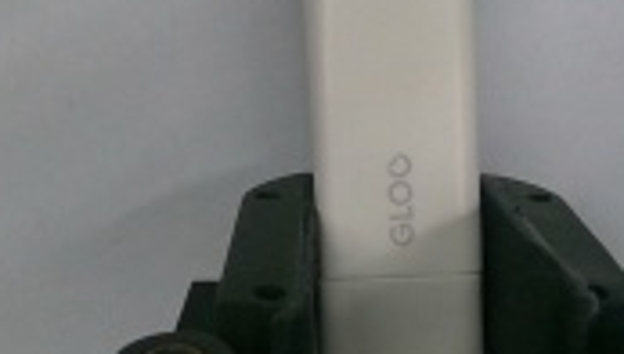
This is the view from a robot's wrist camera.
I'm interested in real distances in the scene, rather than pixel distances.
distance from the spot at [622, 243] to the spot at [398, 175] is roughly 0.044 m
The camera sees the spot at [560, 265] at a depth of 0.070 m.
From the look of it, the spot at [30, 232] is 0.114 m from the camera.
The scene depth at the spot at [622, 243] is 0.106 m.
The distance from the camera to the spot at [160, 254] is 0.112 m.
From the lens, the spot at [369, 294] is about 0.081 m away.
